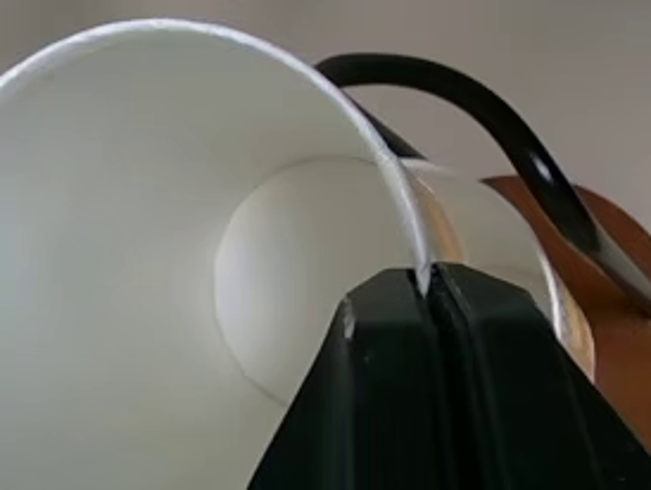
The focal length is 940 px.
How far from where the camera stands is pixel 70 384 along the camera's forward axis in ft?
0.453

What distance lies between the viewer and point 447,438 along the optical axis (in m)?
0.068

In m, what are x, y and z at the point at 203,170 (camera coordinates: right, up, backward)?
(-0.020, 0.012, -0.151)

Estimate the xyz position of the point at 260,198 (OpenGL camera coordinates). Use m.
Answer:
(-0.011, 0.008, -0.165)

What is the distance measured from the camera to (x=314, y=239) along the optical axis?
6.42 inches

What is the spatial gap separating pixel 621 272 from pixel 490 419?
5.80 inches

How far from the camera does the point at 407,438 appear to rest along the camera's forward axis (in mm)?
66

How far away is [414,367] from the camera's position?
7.3cm

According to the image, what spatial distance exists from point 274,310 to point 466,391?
0.102m

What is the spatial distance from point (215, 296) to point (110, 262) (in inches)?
1.18

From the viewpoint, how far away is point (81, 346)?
0.143 m

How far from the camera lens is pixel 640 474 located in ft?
0.215

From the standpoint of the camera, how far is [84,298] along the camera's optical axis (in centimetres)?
14.4

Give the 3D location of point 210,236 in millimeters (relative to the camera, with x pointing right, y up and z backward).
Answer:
(-20, 1, -167)

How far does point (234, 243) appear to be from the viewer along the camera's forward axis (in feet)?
0.558
